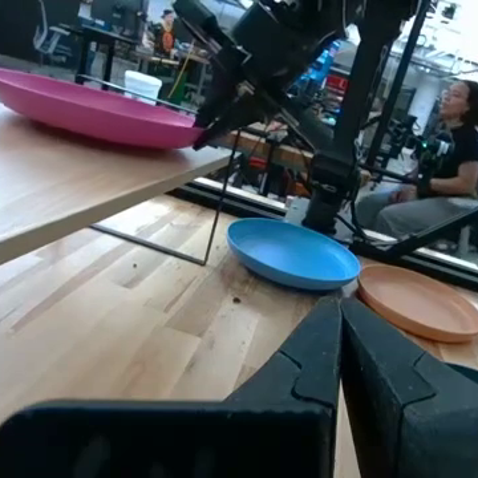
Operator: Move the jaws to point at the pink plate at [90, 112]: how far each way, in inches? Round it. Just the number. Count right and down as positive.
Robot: [-7, -2]
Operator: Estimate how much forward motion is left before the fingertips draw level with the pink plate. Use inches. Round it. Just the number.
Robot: 9
